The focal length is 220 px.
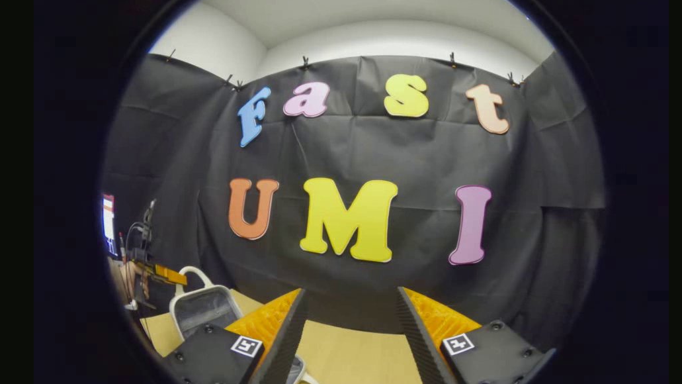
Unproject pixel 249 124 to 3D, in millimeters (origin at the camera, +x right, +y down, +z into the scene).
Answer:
(-531, -469, 1150)

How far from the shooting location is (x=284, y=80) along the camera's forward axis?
1133 millimetres

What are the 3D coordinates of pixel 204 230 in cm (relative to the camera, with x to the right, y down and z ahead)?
(-83.2, 22.9, 110.7)

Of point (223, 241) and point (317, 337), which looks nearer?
point (317, 337)

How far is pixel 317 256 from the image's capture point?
764 mm

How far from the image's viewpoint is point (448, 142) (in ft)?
2.434

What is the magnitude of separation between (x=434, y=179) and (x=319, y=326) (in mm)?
783

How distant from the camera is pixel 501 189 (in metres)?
0.655

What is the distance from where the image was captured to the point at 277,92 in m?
1.123

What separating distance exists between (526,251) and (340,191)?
0.815m

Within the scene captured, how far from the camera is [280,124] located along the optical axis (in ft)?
3.397

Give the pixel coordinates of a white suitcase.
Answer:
(206, 303)

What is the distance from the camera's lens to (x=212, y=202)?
3.675 ft

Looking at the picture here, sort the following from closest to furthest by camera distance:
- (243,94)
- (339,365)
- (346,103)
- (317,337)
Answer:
(339,365) → (317,337) → (346,103) → (243,94)

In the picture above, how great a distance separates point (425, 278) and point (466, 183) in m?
0.407

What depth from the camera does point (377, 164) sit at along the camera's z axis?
0.782 m

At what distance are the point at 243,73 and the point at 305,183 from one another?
1.447 m

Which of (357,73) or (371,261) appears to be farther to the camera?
(357,73)
